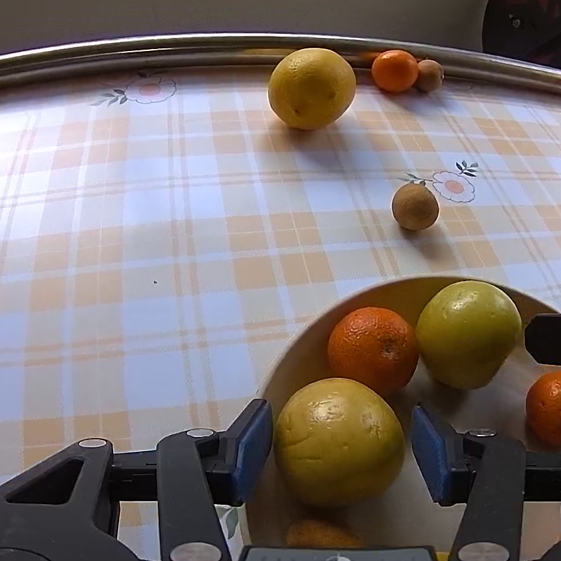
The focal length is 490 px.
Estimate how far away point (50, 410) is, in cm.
17.8
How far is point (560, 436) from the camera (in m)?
0.199
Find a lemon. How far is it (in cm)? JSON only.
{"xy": [314, 82], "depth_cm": 28.2}
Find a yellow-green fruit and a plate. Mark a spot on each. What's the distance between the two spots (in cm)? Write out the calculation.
Yellow-green fruit: at (470, 327), depth ≈ 18.4 cm
Plate: at (405, 516), depth ≈ 18.4 cm
Gap across the image ≈ 8.1 cm
Depth gap = 18.4 − 18.4 = 0.0 cm
Distance = √(gap across the image² + depth gap²) = √(8.1² + 0.0²) = 8.1 cm
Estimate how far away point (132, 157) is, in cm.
27.3
